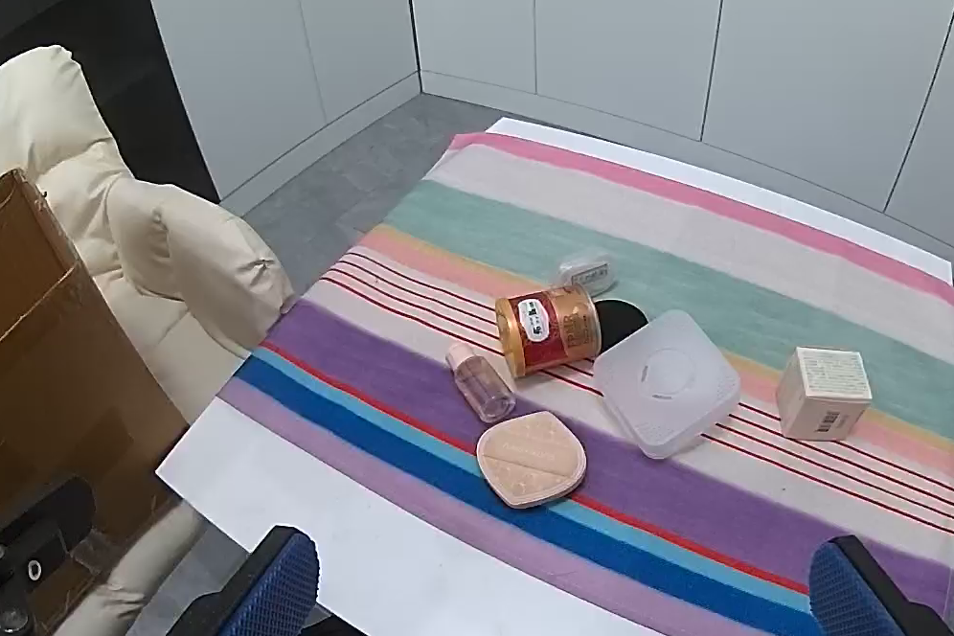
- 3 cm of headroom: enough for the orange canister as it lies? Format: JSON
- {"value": false}
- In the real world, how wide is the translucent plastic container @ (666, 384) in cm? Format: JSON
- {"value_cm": 8.1}
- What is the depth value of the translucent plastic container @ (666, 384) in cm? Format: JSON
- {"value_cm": 38.0}
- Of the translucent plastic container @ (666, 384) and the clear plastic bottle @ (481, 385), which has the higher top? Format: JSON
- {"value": "translucent plastic container"}
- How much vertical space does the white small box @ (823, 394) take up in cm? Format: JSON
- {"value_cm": 4.9}
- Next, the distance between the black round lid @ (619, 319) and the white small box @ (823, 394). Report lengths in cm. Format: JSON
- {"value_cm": 16.7}
